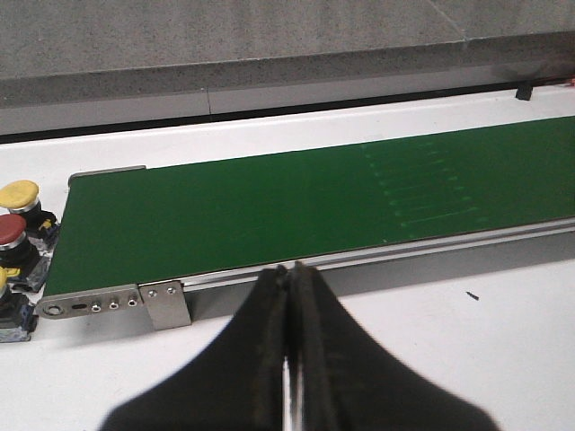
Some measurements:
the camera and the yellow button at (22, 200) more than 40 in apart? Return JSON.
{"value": false}

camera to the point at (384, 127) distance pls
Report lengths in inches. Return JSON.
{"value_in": 25.7}

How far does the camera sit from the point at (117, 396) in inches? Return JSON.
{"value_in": 14.8}

